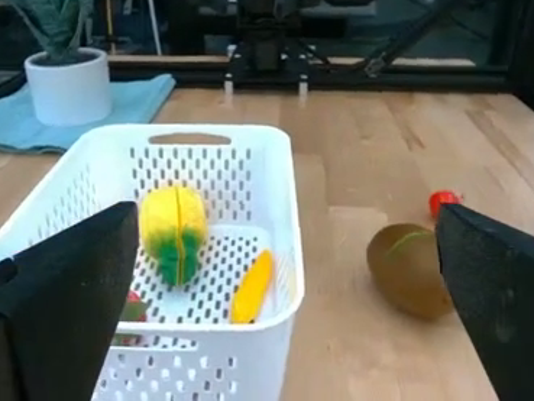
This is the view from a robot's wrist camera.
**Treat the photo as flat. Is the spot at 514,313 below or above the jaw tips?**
The spot at 514,313 appears below the jaw tips in the photo.

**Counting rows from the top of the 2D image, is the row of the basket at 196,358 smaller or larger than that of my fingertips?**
The row number is larger for the basket at 196,358.

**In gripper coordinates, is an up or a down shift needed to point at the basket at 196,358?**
The gripper should go down.

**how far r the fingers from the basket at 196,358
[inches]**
I estimate 3.8 in.

